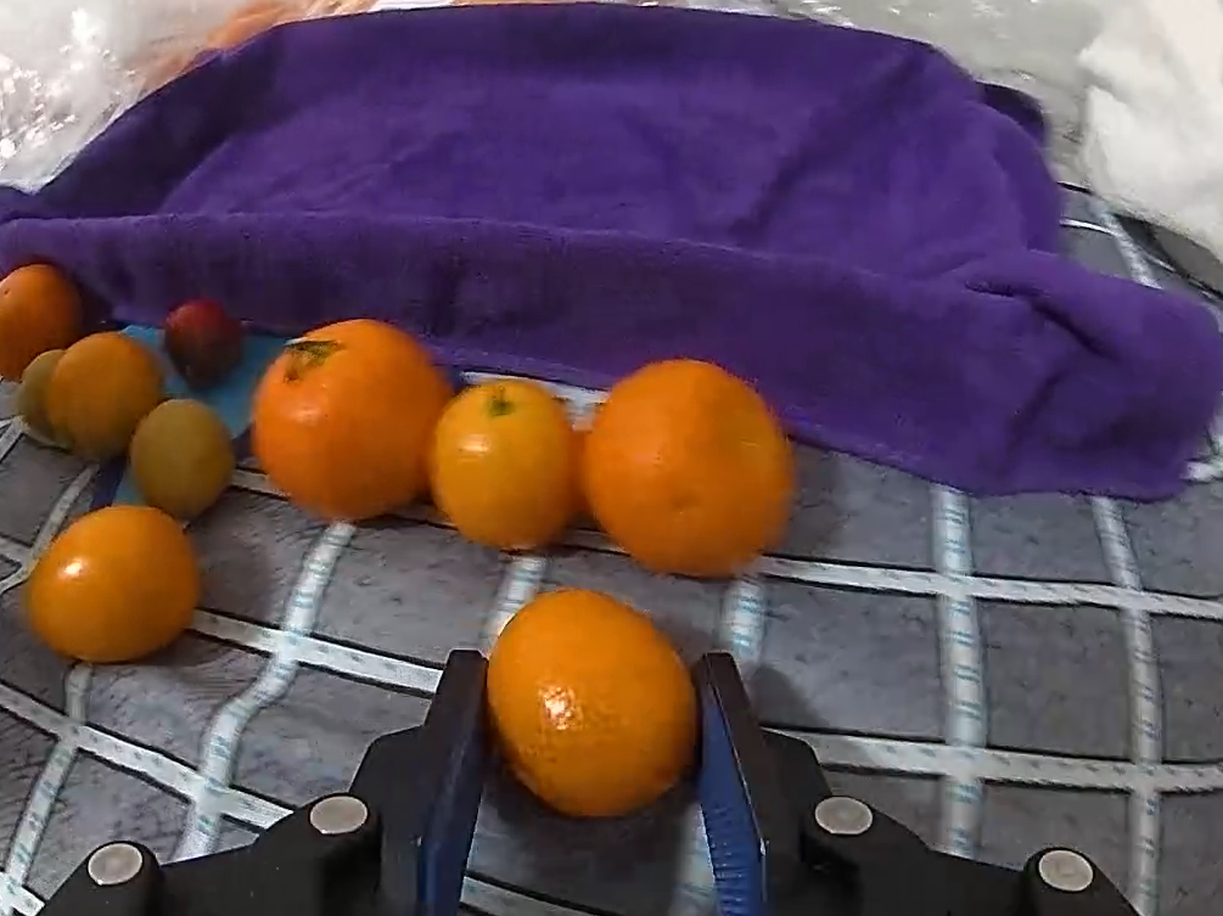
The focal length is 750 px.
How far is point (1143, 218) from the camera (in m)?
0.207
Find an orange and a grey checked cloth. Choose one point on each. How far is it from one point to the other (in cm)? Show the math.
Orange: at (592, 701), depth ≈ 10.0 cm
Grey checked cloth: at (1173, 690), depth ≈ 11.4 cm
Gap in the image plane ≈ 11.8 cm
Depth gap = 11.4 - 10.0 = 1.4 cm
Total distance = √(gap in the image plane² + depth gap²) = √(11.8² + 1.4²) = 11.9 cm
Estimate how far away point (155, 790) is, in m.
0.115
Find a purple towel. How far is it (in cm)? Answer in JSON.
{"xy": [585, 196], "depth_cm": 23.0}
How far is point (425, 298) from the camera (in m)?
0.174
